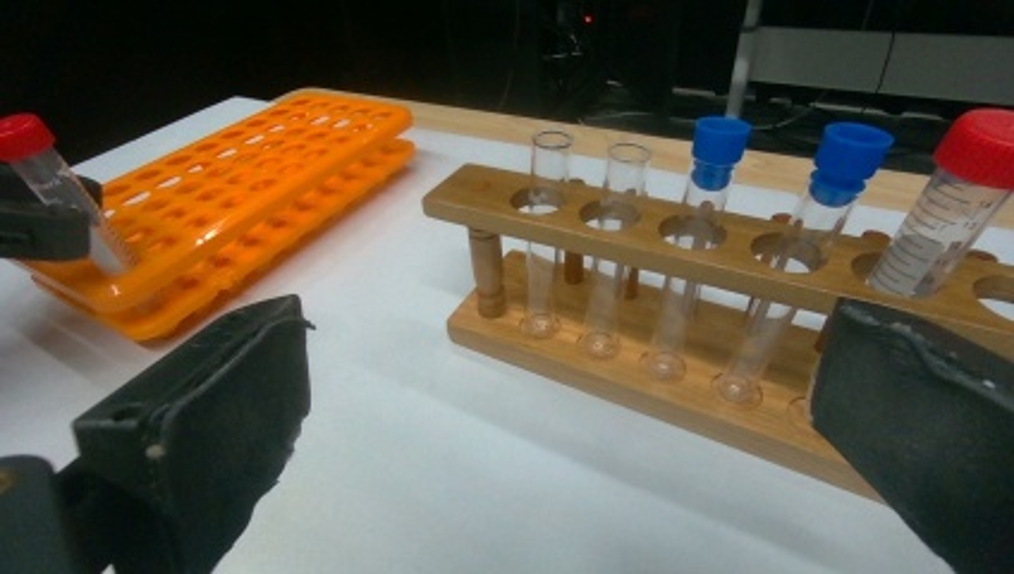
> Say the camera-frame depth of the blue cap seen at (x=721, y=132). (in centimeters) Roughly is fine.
approx. 15 cm
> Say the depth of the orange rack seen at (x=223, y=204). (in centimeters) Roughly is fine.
approx. 31 cm
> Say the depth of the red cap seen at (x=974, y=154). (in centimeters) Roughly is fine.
approx. 12 cm
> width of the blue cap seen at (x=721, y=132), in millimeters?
approx. 15 mm
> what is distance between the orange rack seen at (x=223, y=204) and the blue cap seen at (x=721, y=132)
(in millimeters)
approx. 278 mm
